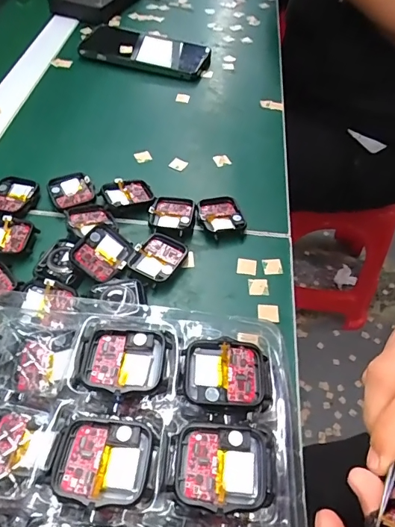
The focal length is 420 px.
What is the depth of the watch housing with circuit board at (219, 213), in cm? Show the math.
Endpoints: (197, 218), (244, 218)
Physical size ≈ 4.1 cm
Size in the image = 244 - 197 = 47 px
Depth = focal length × physical size / size in the image = 420 × 4.1 / 47 = 36.6 cm
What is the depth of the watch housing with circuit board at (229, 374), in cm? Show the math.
Endpoints: (184, 374), (265, 374)
Physical size ≈ 4.4 cm
Size in the image = 265 - 184 = 81 px
Depth = focal length × physical size / size in the image = 420 × 4.4 / 81 = 22.8 cm
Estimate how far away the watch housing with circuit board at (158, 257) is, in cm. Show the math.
Endpoints: (139, 246), (179, 267)
Physical size ≈ 3.6 cm
Size in the image = √((179 - 139)² + (267 - 246)²) = 45 px
Depth = focal length × physical size / size in the image = 420 × 3.6 / 45 = 33.6 cm
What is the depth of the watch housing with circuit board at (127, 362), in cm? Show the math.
Endpoints: (82, 362), (164, 362)
Physical size ≈ 4.5 cm
Size in the image = 164 - 82 = 82 px
Depth = focal length × physical size / size in the image = 420 × 4.5 / 82 = 23.0 cm
